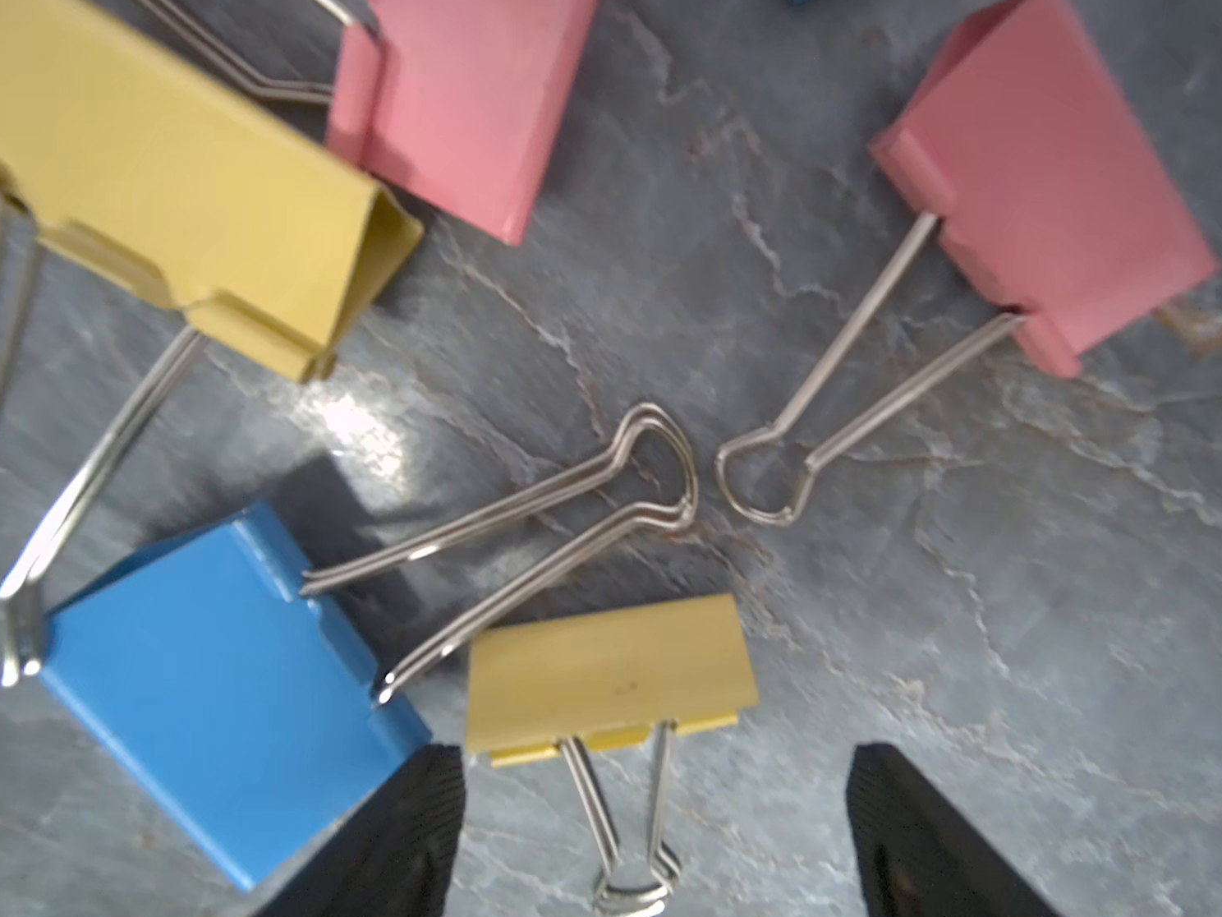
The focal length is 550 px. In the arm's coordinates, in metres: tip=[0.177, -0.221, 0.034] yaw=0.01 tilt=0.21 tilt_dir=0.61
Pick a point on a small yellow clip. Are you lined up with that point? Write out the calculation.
Small yellow clip: at (610, 672)
Spot straight below the gripper: (623, 670)
Offset right in the picture ≈ -0.005 m
Offset up in the picture ≈ 0.011 m
Picture right, in the arm's axes = (cos(yaw), sin(yaw)) = (cos(0.01), sin(0.01)) = (1.000, 0.010)
Picture up, in the arm's axes = (-sin(yaw), cos(yaw)) = (-0.010, 1.000)
Move = offset right × picture right + offset up × picture up = -0.005 × (1.000, 0.010) + 0.011 × (-0.010, 1.000) = (-0.005, 0.011) m
Target = tip + move = (0.177, -0.221) + (-0.005, 0.011) = (0.172, -0.210) m
Length of the move = √((-0.005)² + 0.011²) = 0.012 m
Lined up (within 0.02 m)? 0.012 < 0.02, so yes
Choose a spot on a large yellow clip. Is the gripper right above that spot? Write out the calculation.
Large yellow clip: at (138, 175)
Spot straight below the gripper: (623, 670)
Offset right in the picture ≈ -0.058 m
Offset up in the picture ≈ 0.087 m
Picture right, in the arm's axes = (cos(yaw), sin(yaw)) = (cos(0.01), sin(0.01)) = (1.000, 0.010)
Picture up, in the arm's axes = (-sin(yaw), cos(yaw)) = (-0.010, 1.000)
Move = offset right × picture right + offset up × picture up = -0.058 × (1.000, 0.010) + 0.087 × (-0.010, 1.000) = (-0.059, 0.086) m
Target = tip + move = (0.177, -0.221) + (-0.059, 0.086) = (0.118, -0.135) m
Length of the move = √((-0.059)² + 0.086²) = 0.104 m
Lined up (within 0.02 m)? 0.104 ≥ 0.02, so no
